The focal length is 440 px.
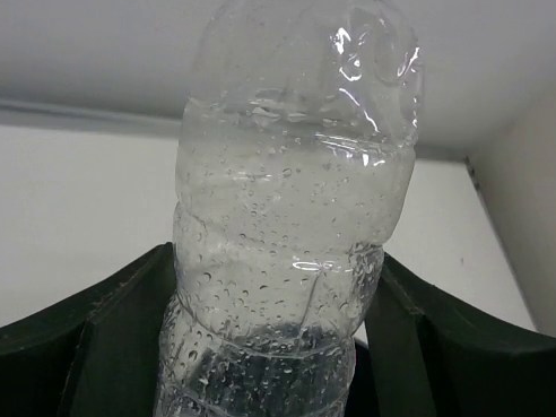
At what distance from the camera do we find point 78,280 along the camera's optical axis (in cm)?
46.8

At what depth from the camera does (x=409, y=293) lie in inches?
3.86

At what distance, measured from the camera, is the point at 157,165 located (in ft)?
1.873

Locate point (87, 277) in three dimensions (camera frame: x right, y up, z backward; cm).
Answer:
(-20.2, -7.3, -47.3)

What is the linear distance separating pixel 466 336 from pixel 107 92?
592 mm

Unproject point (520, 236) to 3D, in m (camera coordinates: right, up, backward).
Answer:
(0.448, -0.052, -0.805)

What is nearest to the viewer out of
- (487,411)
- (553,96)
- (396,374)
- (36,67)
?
(487,411)

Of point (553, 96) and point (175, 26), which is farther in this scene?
point (553, 96)

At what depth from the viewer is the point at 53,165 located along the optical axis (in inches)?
20.36

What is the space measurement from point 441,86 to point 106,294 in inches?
27.34

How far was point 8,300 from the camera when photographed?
43.3 cm

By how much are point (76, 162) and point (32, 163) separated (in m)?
0.046

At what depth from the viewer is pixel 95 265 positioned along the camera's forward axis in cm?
48.2

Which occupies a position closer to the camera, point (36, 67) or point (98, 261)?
point (98, 261)

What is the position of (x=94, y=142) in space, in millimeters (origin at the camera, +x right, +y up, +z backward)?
(-229, 82, -552)

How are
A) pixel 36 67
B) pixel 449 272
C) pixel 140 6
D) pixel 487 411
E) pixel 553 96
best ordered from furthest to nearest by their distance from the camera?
pixel 553 96 > pixel 449 272 > pixel 36 67 > pixel 140 6 > pixel 487 411

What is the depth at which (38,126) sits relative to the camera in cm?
54.1

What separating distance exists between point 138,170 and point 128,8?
0.188 metres

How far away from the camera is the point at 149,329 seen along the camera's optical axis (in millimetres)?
120

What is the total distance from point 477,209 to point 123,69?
2.042ft

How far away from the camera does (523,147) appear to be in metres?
0.802

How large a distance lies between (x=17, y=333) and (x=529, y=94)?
86.0 centimetres

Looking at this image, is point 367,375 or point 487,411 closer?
point 487,411
